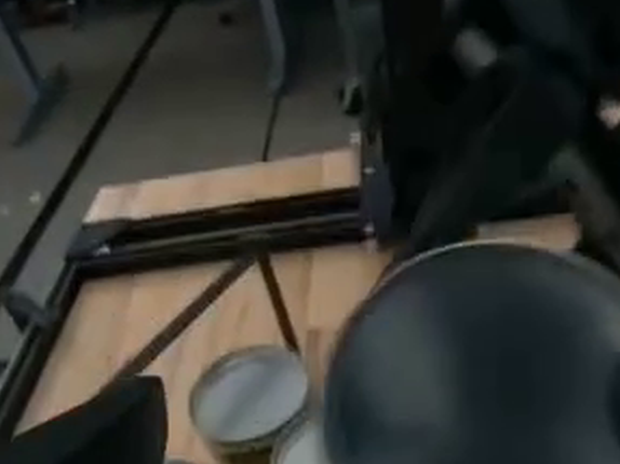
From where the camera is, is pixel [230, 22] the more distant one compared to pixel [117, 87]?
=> Yes.
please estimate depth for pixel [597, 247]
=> Pixel [597, 247] appears at a camera distance of 21.6 centimetres.
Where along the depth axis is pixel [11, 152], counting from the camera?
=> The camera sees pixel [11, 152] at a depth of 330.1 centimetres.
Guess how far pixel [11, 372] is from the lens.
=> Relative to the camera, pixel [11, 372] sits at a depth of 63.1 centimetres.
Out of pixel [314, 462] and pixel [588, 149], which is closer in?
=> Looking at pixel [314, 462] and pixel [588, 149], the camera sits closer to pixel [588, 149].
